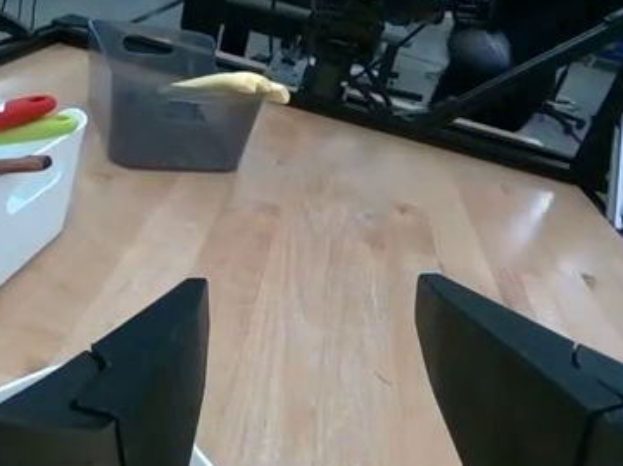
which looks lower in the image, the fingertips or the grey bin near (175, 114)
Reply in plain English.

In the image, the fingertips appear lower than the grey bin near (175, 114).

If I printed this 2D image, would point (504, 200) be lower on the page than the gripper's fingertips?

No.

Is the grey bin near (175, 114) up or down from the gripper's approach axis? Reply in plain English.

It's down in the gripper's frame.

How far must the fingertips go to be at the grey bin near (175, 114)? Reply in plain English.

Distance from the fingertips to the grey bin near (175, 114): 37.0cm.

